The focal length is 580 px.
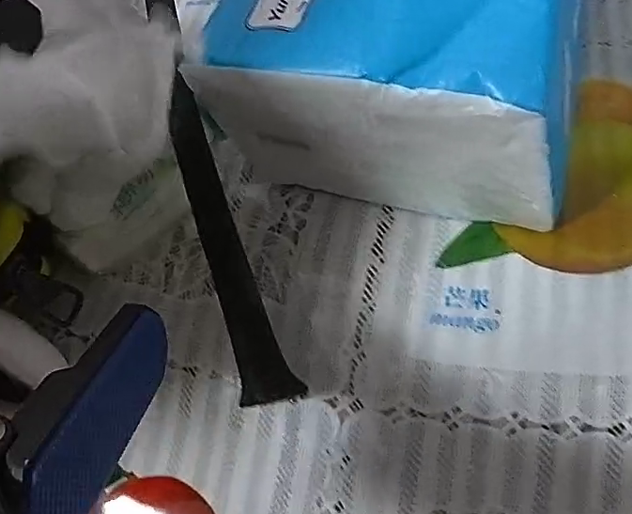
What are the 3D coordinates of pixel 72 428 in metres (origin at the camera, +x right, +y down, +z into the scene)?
(-0.038, 0.028, 0.082)

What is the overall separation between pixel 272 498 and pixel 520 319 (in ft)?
0.25

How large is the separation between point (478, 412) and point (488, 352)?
1.5cm

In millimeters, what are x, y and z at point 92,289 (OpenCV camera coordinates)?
(-73, 13, 179)

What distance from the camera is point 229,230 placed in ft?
0.44

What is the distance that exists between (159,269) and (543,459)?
0.395ft

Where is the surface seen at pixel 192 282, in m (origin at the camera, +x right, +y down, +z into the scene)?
(-0.036, 0.008, 0.169)

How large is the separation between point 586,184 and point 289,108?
82mm

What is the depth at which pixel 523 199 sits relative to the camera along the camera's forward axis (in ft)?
0.43

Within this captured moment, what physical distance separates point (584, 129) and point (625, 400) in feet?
0.26

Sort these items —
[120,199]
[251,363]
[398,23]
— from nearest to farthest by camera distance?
[398,23]
[251,363]
[120,199]

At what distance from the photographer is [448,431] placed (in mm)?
132

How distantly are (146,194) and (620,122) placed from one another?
0.458ft

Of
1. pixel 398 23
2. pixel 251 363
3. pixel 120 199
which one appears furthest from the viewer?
pixel 120 199

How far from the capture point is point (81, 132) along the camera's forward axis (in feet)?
0.40

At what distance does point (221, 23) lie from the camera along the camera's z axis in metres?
0.13

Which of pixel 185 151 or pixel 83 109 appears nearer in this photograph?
pixel 83 109

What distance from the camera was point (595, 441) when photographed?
0.393 ft

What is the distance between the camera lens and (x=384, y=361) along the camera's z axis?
0.470ft

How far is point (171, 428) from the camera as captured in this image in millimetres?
155

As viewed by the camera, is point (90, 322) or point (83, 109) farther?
point (90, 322)

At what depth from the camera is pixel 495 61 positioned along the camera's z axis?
4.08 inches

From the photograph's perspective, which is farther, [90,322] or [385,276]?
[90,322]
